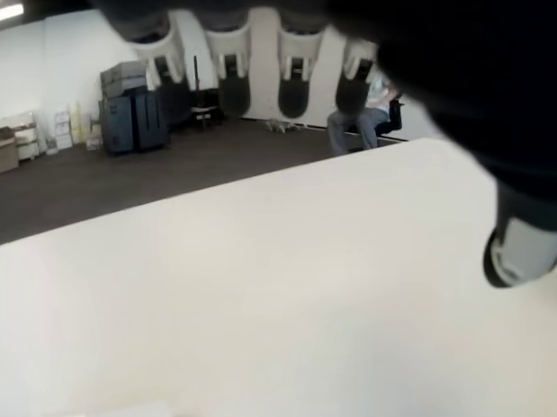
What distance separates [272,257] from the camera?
325 millimetres

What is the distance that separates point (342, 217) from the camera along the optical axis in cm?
40.2

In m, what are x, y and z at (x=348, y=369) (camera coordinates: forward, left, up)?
(0.190, -0.039, -0.089)

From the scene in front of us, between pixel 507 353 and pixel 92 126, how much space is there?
560.7cm

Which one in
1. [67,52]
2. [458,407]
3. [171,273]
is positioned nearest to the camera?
[458,407]

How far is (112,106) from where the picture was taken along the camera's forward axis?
12.222 ft

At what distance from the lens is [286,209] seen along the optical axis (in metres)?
0.431

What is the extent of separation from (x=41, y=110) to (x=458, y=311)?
18.600ft

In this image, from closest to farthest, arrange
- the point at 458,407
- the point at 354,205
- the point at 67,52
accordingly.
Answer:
1. the point at 458,407
2. the point at 354,205
3. the point at 67,52

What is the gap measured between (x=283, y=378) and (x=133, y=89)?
14.750ft

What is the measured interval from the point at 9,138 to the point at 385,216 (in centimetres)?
541.9

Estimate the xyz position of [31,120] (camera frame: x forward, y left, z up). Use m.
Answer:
(4.308, 3.570, 1.267)

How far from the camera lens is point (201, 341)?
0.723 ft

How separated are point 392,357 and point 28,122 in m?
5.643

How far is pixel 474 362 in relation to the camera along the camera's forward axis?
180 mm

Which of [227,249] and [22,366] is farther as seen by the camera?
[227,249]

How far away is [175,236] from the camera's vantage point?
37.3 centimetres

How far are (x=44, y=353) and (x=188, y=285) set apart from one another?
13.1 centimetres

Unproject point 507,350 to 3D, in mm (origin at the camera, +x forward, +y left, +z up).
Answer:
(185, -144, -89)

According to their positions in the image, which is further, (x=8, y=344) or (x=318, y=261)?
(x=318, y=261)

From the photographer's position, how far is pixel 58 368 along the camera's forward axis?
18.6 centimetres

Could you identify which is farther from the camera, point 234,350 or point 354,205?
point 354,205

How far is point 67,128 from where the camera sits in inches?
185.13
